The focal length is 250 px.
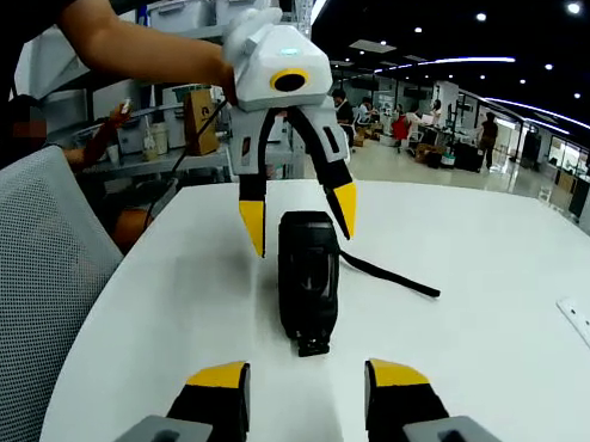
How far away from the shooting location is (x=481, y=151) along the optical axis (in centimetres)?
408.7

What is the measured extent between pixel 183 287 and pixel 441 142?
5.424m

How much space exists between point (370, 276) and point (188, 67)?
31.6 centimetres

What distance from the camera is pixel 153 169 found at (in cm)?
93.3

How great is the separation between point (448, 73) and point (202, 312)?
689.5 cm

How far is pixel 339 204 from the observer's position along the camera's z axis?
0.722 ft

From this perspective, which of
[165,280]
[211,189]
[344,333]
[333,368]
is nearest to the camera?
[333,368]

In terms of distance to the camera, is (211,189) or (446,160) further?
(446,160)

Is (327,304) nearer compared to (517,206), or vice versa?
(327,304)

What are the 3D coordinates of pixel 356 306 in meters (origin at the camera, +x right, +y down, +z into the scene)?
(0.059, 0.082, 0.227)

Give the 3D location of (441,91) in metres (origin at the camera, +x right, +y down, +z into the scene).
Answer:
(3.454, -3.262, 4.793)

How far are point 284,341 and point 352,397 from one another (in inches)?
2.88

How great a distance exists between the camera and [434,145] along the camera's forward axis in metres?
4.456

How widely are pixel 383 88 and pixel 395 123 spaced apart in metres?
1.275

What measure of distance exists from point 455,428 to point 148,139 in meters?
1.209

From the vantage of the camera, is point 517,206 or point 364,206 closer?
point 364,206

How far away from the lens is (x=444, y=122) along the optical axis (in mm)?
4853

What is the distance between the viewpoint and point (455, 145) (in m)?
4.053

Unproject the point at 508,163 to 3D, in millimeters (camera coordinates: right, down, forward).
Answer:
(4904, -1509, 4210)

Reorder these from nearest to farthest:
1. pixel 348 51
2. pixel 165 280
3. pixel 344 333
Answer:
pixel 344 333 → pixel 165 280 → pixel 348 51

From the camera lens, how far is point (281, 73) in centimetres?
15.7

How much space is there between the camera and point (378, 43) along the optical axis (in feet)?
14.546

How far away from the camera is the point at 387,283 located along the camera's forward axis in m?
0.255
